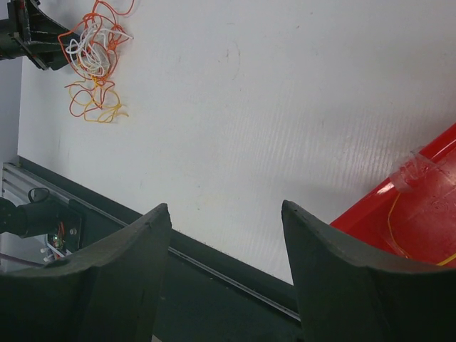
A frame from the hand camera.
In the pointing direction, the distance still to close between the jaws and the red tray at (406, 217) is 0.036m.
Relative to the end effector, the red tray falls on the right.
